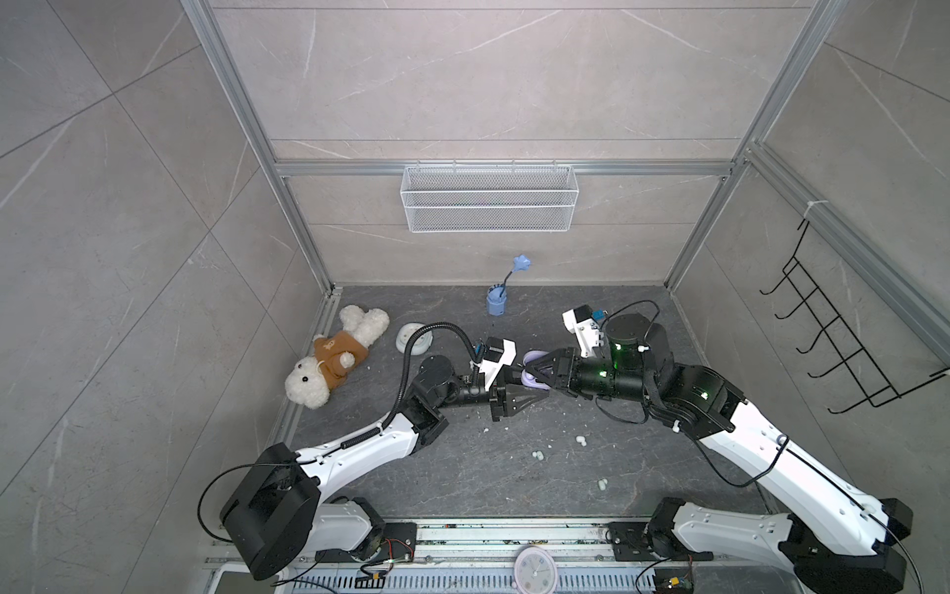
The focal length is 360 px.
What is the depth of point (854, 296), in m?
0.673
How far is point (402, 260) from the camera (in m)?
1.192
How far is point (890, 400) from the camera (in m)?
0.571
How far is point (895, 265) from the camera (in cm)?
59.6
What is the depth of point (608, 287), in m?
1.235
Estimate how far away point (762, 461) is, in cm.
41.5
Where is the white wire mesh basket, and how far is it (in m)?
(458, 204), 0.899 m
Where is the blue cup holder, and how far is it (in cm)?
(497, 294), 108.8 cm
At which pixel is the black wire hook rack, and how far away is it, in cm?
(812, 301), 74.0 cm
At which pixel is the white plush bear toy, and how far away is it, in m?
(363, 327), 0.986 m
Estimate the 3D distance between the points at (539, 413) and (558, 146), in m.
0.682
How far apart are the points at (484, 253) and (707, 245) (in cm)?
68.7
